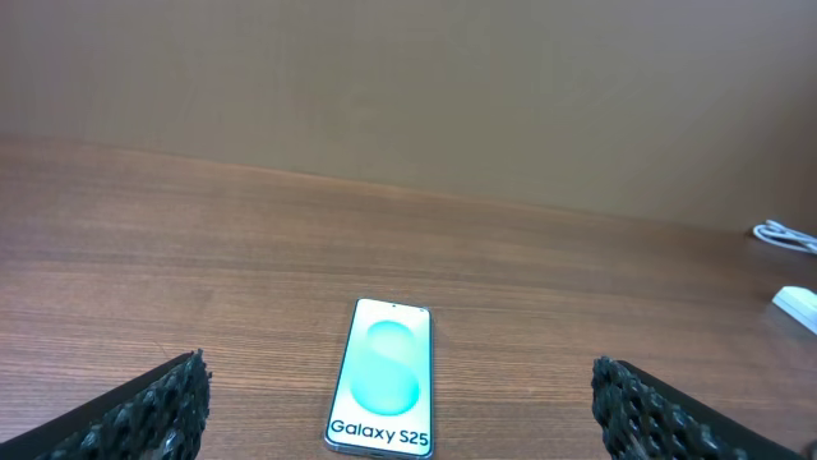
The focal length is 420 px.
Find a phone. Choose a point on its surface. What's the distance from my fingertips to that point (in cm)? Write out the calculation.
Where the fingertips would meet: at (404, 378), depth: about 9.5 cm
Phone: at (378, 426), depth: about 27.2 cm
Forward = object depth - fingertip depth = 27.2 - 9.5 = 17.7 cm
Right of the fingertips: about -1.9 cm
Down from the fingertips: about 9.4 cm
Straight-line distance = sqrt(forward^2 + right^2 + down^2) = sqrt(17.7^2 + (-1.9)^2 + 9.4^2) = 20.1 cm
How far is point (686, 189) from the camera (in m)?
0.715
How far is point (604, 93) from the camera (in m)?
0.606
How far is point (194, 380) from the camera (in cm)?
8.9
